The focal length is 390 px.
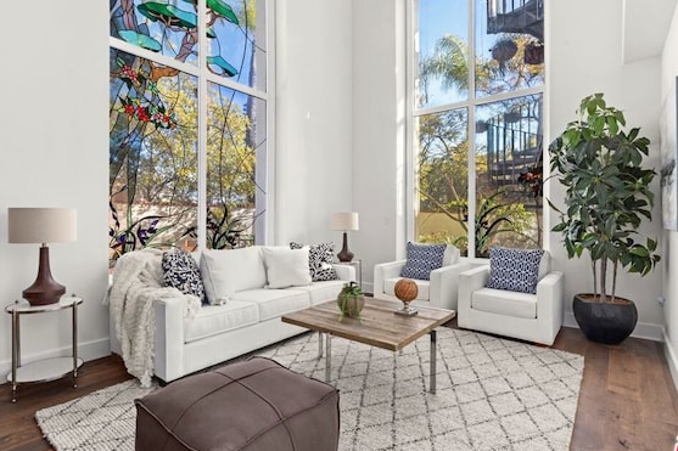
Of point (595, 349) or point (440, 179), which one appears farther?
point (440, 179)

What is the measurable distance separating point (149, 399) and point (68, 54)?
8.93 ft

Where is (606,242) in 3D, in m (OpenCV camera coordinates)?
(2.25, 0.14, 3.27)

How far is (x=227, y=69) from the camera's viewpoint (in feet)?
14.3

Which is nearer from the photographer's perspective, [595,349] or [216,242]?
[595,349]

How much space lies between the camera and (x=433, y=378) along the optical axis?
8.24ft

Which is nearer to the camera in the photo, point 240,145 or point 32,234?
point 32,234

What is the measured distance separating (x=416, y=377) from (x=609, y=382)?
4.25 ft

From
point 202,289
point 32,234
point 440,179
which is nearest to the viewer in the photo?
point 32,234

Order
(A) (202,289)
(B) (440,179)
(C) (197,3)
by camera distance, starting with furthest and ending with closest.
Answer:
(B) (440,179) → (C) (197,3) → (A) (202,289)

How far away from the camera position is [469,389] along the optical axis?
2.55 metres

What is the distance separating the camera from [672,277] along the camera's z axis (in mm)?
2954

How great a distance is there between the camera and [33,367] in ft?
8.63

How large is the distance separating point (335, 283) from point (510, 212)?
88.6 inches

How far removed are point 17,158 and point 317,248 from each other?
2627mm

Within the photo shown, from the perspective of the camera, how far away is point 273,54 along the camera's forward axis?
4.88 metres

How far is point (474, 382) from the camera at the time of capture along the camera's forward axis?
2658 mm

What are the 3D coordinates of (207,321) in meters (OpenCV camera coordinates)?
(-0.94, 0.69, 2.82)

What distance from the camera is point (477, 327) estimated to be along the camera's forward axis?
3.70 metres

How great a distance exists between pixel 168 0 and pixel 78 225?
2331 millimetres

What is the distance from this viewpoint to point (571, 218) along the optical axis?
11.7 feet

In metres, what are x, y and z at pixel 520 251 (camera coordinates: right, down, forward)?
(1.83, 0.25, 3.92)

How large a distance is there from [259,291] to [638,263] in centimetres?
323
